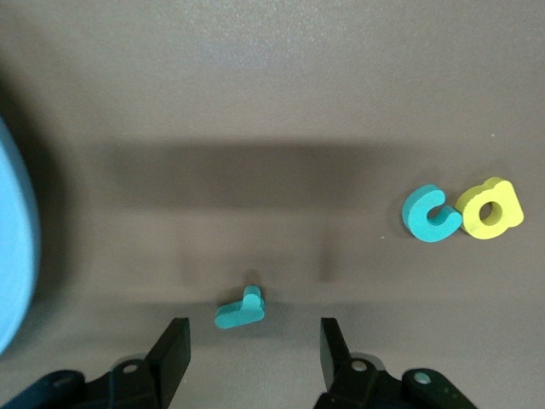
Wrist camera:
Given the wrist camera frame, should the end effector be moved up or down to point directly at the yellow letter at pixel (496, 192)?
up
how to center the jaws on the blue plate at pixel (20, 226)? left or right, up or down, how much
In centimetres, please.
left 8.3 centimeters; up 5.9 centimeters
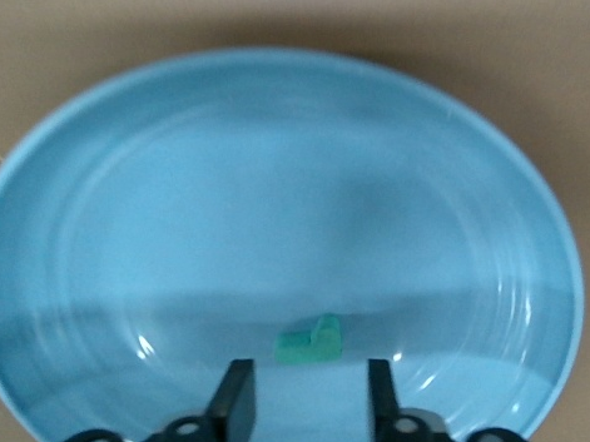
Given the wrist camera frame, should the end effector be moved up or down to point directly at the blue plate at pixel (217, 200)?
up
